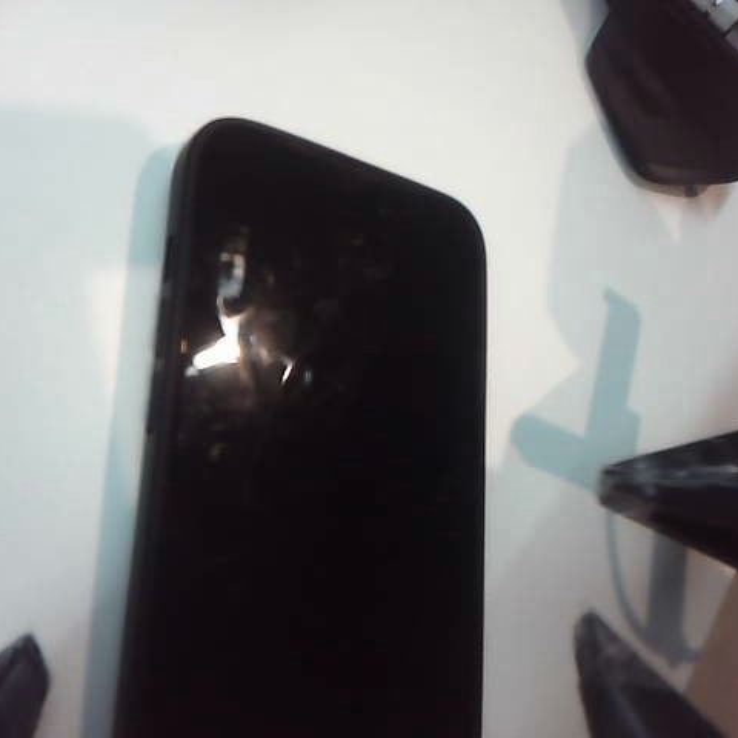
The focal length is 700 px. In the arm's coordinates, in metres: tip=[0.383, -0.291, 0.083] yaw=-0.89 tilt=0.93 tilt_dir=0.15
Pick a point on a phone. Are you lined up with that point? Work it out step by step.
Phone: at (319, 463)
Spot straight below the gripper: (202, 624)
Error right in the image: about 0.022 m
Error up in the image: about 0.030 m
Image right, in the arm's axes = (cos(yaw), sin(yaw)) = (cos(-0.89), sin(-0.89)) = (0.629, -0.777)
Image up, in the arm's axes = (-sin(yaw), cos(yaw)) = (0.777, 0.629)
Move = error right * image right + error up * image up = 0.022 * (0.629, -0.777) + 0.030 * (0.777, 0.629) = (0.037, 0.002) m
Goal = tip + move = (0.383, -0.291) + (0.037, 0.002) = (0.420, -0.289) m
Length of the move = sqrt(0.037^2 + 0.002^2) = 0.037 m
Lined up (within 0.02 m)? 0.037 >= 0.02, so no
